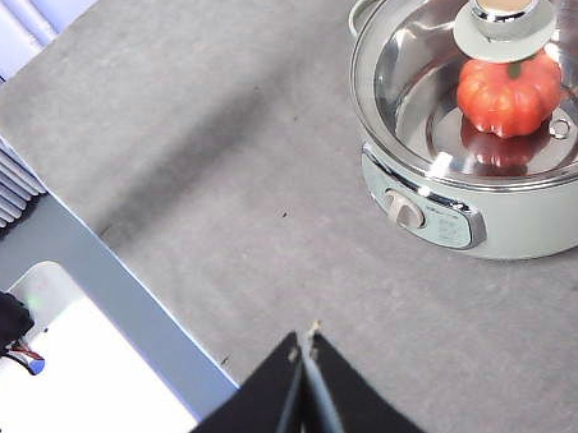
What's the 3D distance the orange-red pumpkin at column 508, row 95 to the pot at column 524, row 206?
108mm
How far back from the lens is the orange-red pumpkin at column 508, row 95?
463mm
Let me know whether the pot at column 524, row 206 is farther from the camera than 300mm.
yes
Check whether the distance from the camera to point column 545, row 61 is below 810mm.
yes
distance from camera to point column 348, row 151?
603mm
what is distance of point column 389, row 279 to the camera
525mm
